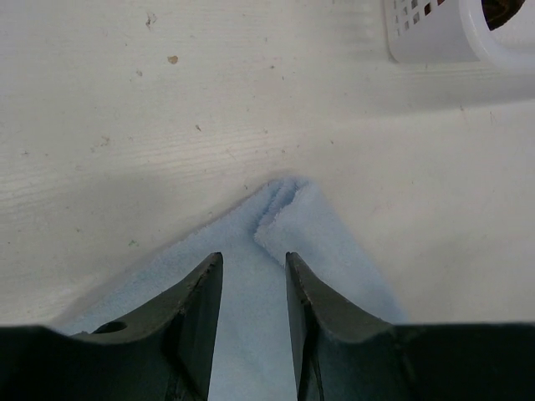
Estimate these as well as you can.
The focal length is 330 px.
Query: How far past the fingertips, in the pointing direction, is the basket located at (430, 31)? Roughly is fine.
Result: 152 mm
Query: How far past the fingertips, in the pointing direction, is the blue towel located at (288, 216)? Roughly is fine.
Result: 75 mm
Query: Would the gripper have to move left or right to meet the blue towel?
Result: Right
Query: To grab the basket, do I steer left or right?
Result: Right
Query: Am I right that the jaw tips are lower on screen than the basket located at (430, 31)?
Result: Yes
